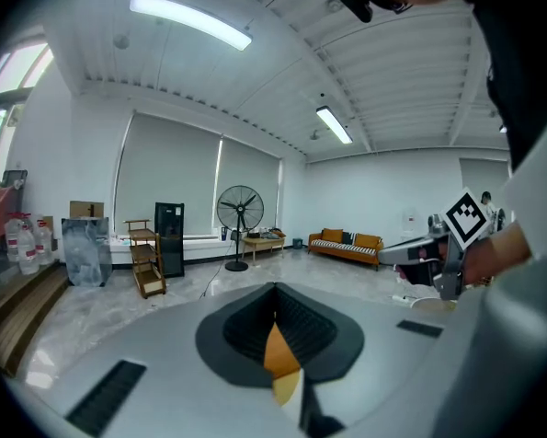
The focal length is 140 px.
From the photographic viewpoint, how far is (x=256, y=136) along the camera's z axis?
2.85m

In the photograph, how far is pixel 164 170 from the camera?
1.96 metres

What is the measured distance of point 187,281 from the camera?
1.66 m

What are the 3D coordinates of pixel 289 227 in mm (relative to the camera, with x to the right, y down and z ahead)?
(448, 252, 3942)

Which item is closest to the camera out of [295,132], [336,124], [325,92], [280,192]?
[325,92]

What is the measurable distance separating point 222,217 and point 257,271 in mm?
1102

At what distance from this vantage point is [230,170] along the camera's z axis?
282.9 centimetres

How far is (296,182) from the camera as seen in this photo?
13.088ft

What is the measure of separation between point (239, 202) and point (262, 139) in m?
1.79

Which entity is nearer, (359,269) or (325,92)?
(325,92)

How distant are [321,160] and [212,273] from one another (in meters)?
4.18

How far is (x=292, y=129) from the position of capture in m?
2.80

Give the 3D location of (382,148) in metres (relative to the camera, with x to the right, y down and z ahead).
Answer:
(2.635, -1.673, 2.603)

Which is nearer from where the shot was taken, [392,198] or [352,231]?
[392,198]

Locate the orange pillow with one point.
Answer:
(278, 351)

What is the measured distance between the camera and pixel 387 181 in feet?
9.25

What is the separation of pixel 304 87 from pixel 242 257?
3270 mm

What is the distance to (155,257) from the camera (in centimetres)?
122.9
